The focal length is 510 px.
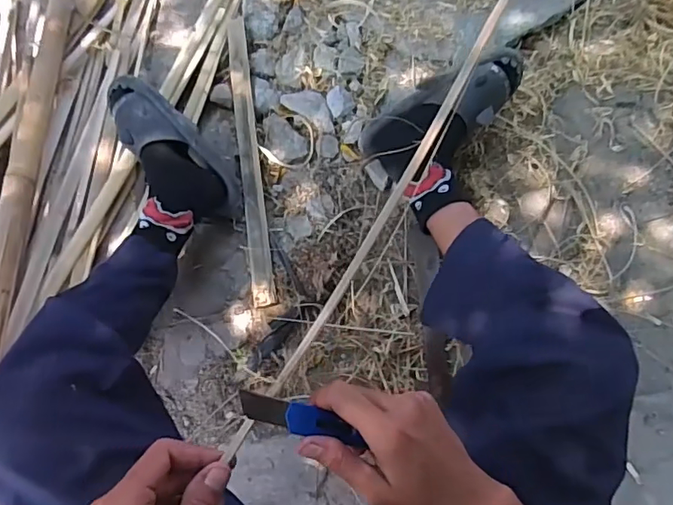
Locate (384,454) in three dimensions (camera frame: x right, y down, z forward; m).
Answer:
(0.033, 0.139, 0.342)

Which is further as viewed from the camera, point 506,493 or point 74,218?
point 74,218

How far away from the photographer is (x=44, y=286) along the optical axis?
2.980 ft

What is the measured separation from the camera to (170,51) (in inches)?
45.27

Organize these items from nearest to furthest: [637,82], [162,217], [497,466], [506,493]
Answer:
[506,493] < [497,466] < [162,217] < [637,82]

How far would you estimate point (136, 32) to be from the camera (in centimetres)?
115.2

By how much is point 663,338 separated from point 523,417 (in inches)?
20.27

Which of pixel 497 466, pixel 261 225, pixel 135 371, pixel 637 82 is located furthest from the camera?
pixel 637 82

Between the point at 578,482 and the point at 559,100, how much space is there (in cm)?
77.2

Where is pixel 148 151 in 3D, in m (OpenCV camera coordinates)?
(-0.324, -0.172, 0.892)

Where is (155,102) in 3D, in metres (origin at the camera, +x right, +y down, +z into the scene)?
(-0.316, -0.258, 0.911)

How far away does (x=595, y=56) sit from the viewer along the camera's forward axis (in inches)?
41.47

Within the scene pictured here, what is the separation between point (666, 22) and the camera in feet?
3.517

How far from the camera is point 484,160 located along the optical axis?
0.997m

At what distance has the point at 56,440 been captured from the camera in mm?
541

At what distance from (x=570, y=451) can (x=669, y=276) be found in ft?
1.832

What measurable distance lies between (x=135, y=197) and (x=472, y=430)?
749mm

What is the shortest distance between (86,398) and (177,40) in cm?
85.4

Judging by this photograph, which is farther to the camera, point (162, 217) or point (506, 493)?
point (162, 217)

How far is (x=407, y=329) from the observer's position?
34.56 inches

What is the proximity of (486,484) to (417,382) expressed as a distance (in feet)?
1.610

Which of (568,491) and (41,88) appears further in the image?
(41,88)

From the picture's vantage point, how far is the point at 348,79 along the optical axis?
104.4 centimetres
